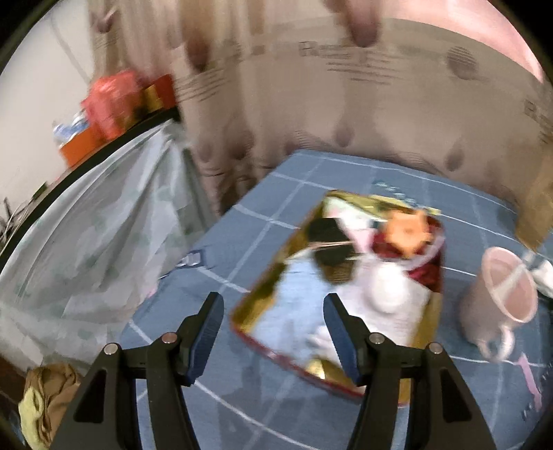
Relative to the camera, the point at (138, 95) sits at a depth of 47.8 cm.
The actual distance between the point at (428, 173) and the point at (306, 209) is close to 33.0 cm.
The depth at the point at (274, 406) is 15.1 cm.
The range from the camera to the point at (428, 173) is 38.5 cm.
The estimated distance from the point at (333, 330) to the point at (138, 95) is 80.3 cm.
